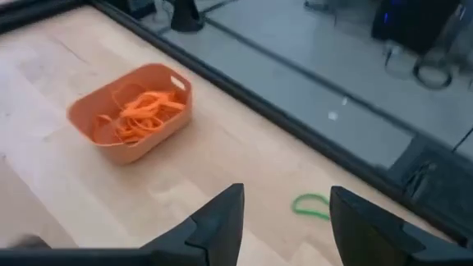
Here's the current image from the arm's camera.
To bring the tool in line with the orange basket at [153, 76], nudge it left.
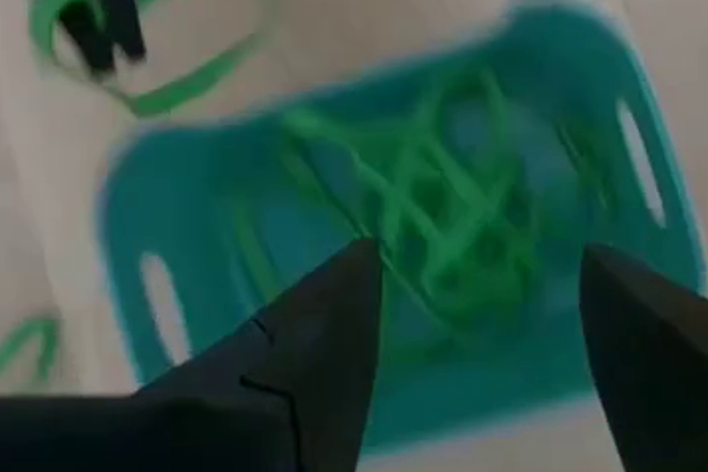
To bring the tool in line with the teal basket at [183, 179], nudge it left.
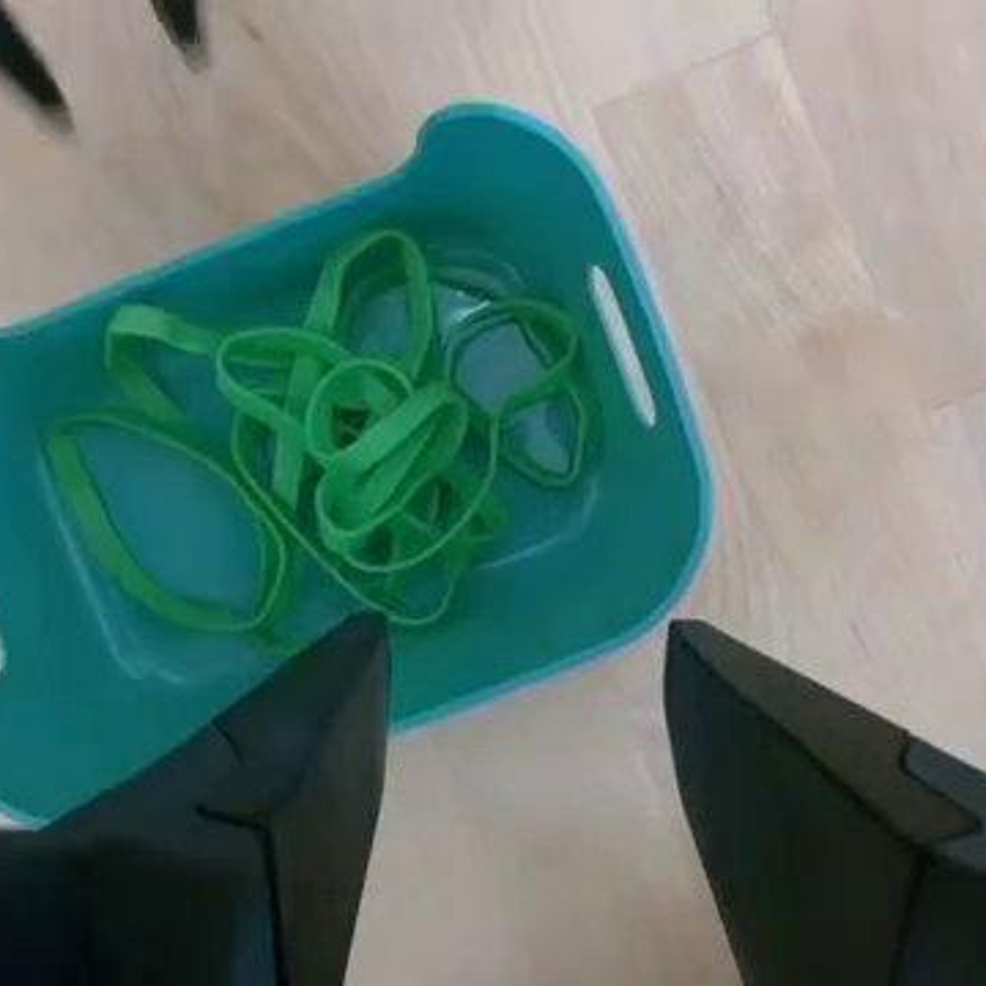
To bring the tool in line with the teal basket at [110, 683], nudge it left.
